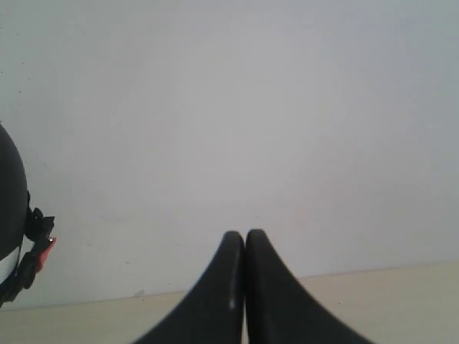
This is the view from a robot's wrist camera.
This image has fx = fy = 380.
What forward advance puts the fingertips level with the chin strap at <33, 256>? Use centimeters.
The forward offset of the chin strap at <33, 256> from the gripper's fingertips along the gripper's axis is 19 cm.
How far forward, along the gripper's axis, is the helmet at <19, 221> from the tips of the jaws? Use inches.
For the fingertips to be even with the helmet at <19, 221>, the arm must advance 7 in.
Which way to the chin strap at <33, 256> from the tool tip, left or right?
The chin strap at <33, 256> is positioned to the gripper's left.
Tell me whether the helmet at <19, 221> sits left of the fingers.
Yep
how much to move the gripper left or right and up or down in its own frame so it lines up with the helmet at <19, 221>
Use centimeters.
To line the gripper up with the helmet at <19, 221> in its own frame, it should move 19 cm to the left and 9 cm down.
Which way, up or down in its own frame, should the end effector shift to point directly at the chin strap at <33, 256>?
To aim directly at the chin strap at <33, 256>, the end effector must shift, in its own frame, down.
